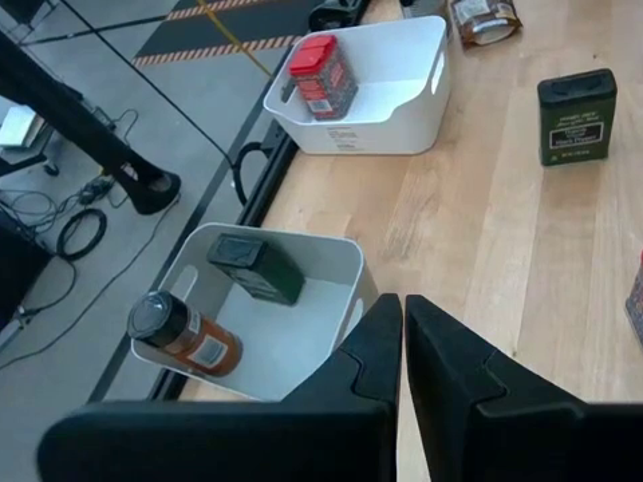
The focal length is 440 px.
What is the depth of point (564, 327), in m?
0.337
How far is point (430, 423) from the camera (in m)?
0.081
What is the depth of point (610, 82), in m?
0.345
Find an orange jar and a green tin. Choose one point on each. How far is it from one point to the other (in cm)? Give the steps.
Orange jar: at (166, 326), depth ≈ 34.3 cm
Green tin: at (575, 95), depth ≈ 35.0 cm
Difference in the image plane ≈ 37.7 cm
Depth difference = 35.0 − 34.3 = 0.7 cm
Straight-line distance = √(difference in the image plane² + depth difference²) = √(37.7² + 0.7²) = 37.7 cm
